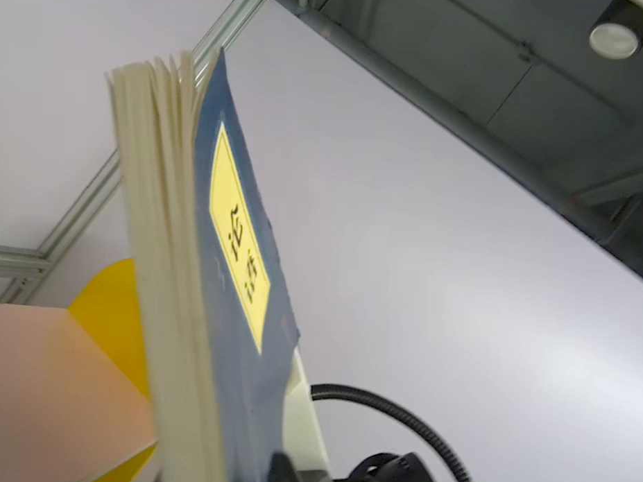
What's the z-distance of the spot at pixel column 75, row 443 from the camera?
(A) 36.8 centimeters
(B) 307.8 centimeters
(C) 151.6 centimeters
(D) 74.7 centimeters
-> (A) 36.8 centimeters
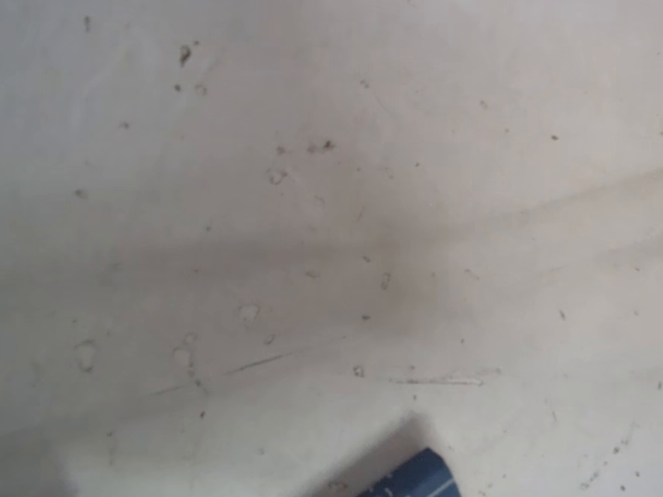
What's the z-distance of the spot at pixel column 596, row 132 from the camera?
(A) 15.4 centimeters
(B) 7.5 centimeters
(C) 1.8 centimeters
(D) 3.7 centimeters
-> (A) 15.4 centimeters
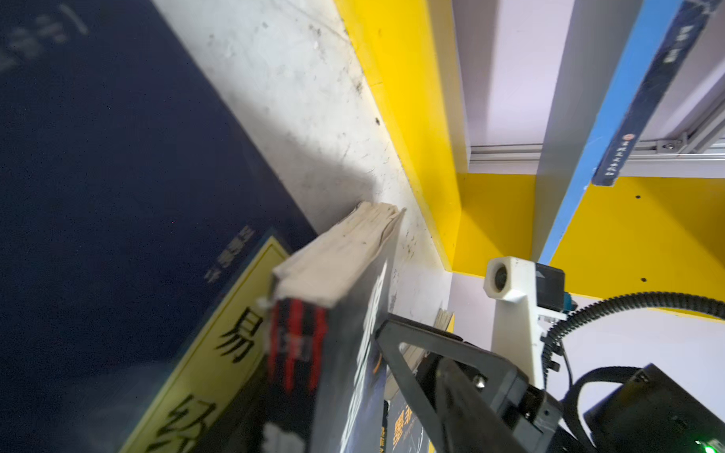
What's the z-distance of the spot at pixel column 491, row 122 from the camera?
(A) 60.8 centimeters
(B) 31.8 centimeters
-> (A) 60.8 centimeters
